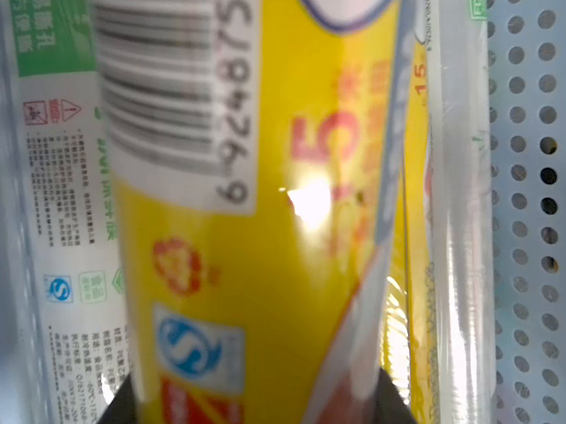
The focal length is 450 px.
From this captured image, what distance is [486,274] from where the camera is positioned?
10.44 inches

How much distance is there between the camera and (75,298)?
0.484ft

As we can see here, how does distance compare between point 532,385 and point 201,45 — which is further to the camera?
point 532,385

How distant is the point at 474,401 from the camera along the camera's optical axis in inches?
11.00

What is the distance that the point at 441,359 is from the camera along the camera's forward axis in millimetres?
258

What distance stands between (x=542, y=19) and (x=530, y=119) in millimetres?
50

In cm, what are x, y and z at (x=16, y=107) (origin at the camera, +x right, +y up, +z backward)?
(-8.6, 3.1, -13.4)

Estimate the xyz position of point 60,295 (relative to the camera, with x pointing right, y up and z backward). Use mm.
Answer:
(-74, -25, -148)

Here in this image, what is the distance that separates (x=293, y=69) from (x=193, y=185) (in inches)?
0.72

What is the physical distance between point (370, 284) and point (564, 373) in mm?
257

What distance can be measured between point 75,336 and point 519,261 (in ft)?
0.793

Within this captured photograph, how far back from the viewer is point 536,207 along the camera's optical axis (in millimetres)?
262

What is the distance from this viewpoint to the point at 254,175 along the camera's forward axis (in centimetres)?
5.4

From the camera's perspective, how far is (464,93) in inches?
9.31

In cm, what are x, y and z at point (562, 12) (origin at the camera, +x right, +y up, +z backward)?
(14.1, 9.6, -22.9)

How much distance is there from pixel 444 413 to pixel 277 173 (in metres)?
0.253

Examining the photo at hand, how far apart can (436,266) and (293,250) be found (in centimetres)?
21.6

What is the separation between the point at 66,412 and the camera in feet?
0.516

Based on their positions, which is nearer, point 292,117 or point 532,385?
point 292,117

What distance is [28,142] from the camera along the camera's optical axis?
13.7cm
